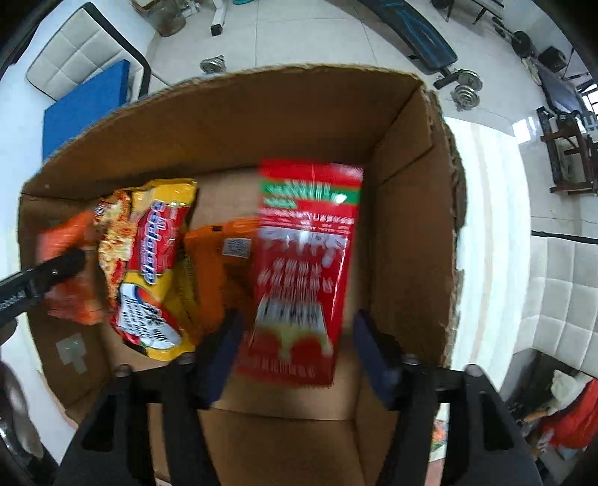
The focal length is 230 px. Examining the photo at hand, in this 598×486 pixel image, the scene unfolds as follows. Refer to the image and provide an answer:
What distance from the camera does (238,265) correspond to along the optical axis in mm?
149

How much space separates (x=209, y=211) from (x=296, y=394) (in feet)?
0.576

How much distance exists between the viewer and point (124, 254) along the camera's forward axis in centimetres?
14.6

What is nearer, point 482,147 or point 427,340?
point 427,340

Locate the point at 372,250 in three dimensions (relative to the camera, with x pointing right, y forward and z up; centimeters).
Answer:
(5.3, 16.4, 0.3)

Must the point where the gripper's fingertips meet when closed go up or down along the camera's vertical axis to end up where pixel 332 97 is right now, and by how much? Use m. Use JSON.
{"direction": "up", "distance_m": 0.105}

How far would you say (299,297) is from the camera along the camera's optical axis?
0.124 metres

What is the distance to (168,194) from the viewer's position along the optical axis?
0.151 m

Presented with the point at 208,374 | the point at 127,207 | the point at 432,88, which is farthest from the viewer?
the point at 432,88

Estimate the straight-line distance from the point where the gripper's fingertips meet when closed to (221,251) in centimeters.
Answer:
7.0

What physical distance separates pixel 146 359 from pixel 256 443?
14.9 centimetres

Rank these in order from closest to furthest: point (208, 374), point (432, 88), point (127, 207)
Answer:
point (208, 374)
point (127, 207)
point (432, 88)

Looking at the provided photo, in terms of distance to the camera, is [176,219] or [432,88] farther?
[432,88]

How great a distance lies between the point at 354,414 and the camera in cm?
18.2

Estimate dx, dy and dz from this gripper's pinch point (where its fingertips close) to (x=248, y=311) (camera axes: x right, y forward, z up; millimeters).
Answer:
(-36, 20, -1)

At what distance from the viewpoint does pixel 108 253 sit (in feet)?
0.474

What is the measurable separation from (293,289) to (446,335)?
0.263 ft

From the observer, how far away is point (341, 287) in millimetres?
122

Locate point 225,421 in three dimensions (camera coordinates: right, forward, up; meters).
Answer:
(-0.073, 0.176, -0.165)

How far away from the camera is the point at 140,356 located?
19.6 cm

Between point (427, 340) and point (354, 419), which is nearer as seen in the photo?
point (427, 340)

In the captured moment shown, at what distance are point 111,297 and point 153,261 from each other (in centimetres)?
6.4

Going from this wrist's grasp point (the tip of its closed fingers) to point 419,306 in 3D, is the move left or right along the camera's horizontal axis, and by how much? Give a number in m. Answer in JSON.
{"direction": "right", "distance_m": 0.053}

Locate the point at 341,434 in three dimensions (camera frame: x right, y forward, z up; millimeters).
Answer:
(38, 166, -168)

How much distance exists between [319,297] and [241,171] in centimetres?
11.5

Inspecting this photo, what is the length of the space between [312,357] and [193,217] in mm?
141

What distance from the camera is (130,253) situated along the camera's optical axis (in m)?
0.146
